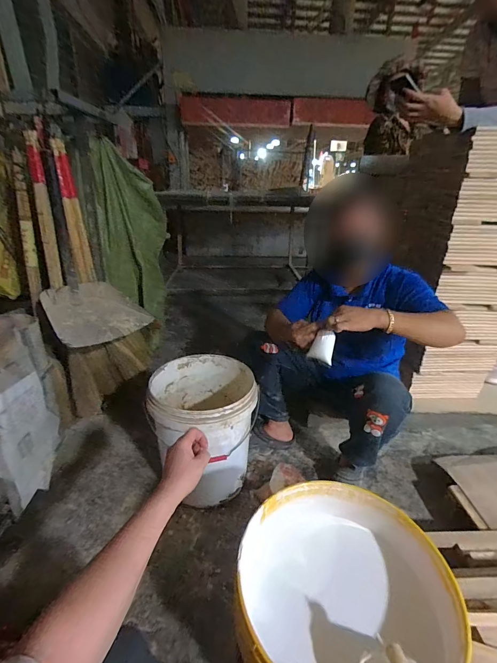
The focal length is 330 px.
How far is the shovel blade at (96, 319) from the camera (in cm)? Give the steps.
Edges: (57, 338), (153, 317)
True size ≈ 32.3 cm
Size in pixels = sqrt((153 - 57)^2 + (338 - 317)^2) = 98 px
Depth = focal length * true size / size in pixels = 330 * 32.3 / 98 = 108.8 cm
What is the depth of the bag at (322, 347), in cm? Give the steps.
Edges: (330, 330), (318, 361)
True size ≈ 8.8 cm
Size in pixels = sqrt((330 - 318)^2 + (361 - 330)^2) = 33 px
Depth = focal length * true size / size in pixels = 330 * 8.8 / 33 = 88.0 cm
